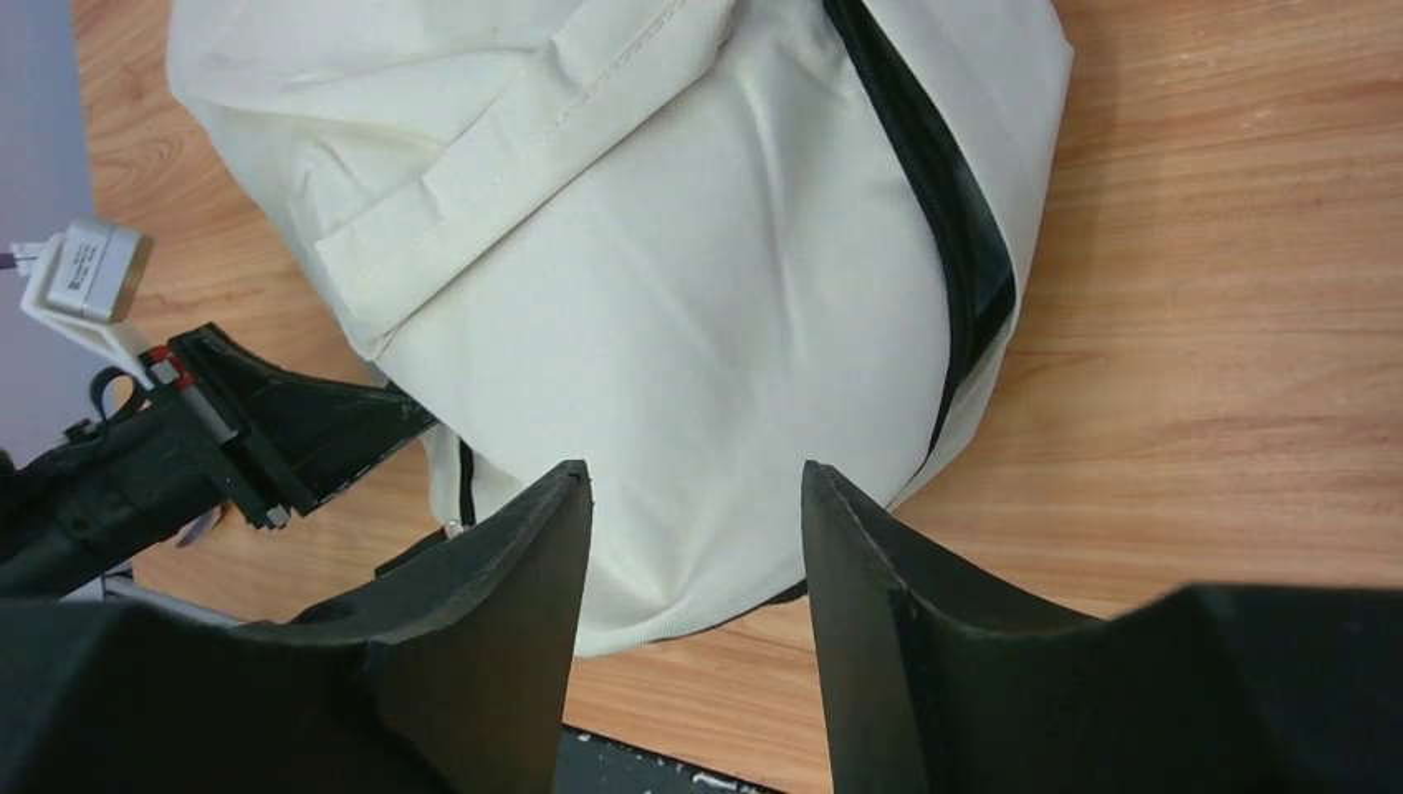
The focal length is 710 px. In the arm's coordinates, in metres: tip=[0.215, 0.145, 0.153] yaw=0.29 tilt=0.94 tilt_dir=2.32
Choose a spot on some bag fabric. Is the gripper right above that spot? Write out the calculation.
Bag fabric: at (656, 215)
Spot straight below the gripper: (880, 416)
Gap right in the image: about -0.055 m
Gap up in the image: about 0.072 m
Image right, in the arm's axes = (cos(yaw), sin(yaw)) = (cos(0.29), sin(0.29)) = (0.958, 0.286)
Image up, in the arm's axes = (-sin(yaw), cos(yaw)) = (-0.286, 0.958)
Move = gap right * image right + gap up * image up = -0.055 * (0.958, 0.286) + 0.072 * (-0.286, 0.958) = (-0.073, 0.053) m
New position = tip + move = (0.215, 0.145) + (-0.073, 0.053) = (0.142, 0.198) m
Length of the move = sqrt((-0.073)^2 + 0.053^2) = 0.090 m
Lined up (within 0.02 m)? 0.090 >= 0.02, so no
